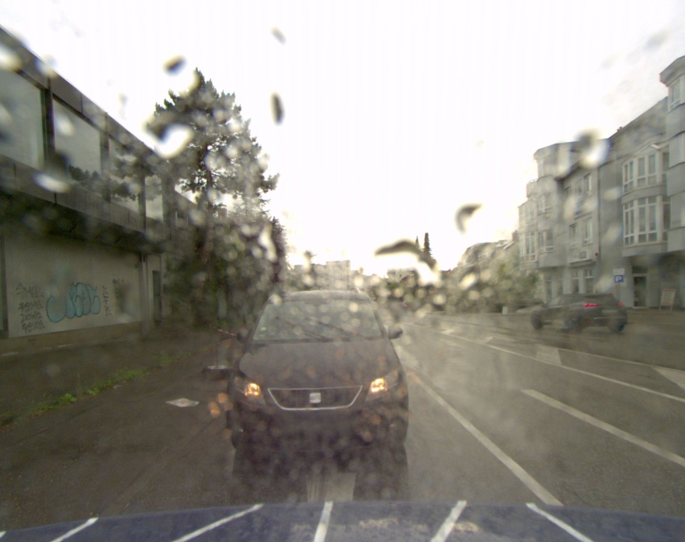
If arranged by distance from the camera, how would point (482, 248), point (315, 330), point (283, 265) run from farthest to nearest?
point (482, 248) > point (283, 265) > point (315, 330)

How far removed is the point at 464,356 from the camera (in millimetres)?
10857

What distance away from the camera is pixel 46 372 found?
8195 mm

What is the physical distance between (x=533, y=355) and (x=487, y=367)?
7.66ft

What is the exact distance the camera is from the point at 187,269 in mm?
21268

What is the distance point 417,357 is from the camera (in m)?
10.9

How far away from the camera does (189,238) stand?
2025cm

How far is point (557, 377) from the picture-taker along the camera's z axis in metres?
7.73

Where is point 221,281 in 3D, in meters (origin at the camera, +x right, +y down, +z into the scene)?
(-6.86, 0.63, 22.08)

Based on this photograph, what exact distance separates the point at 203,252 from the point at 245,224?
9.50 metres

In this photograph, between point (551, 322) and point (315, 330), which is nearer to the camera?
point (315, 330)

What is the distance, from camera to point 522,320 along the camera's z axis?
80.6 ft

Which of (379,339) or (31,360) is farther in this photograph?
(31,360)

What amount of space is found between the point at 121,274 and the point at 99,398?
998 cm

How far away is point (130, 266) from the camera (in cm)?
1609

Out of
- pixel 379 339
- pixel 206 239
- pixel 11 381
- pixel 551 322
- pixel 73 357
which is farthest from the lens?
pixel 206 239

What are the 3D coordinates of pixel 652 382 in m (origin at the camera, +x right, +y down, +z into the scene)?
(5.45, 1.98, 6.98)

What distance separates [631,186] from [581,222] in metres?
4.82

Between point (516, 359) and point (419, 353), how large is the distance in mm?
2653

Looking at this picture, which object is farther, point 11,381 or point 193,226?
point 193,226

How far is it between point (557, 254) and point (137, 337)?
28411 mm

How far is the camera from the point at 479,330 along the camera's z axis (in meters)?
18.6

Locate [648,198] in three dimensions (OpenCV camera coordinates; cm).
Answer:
(1614, -372, 2176)
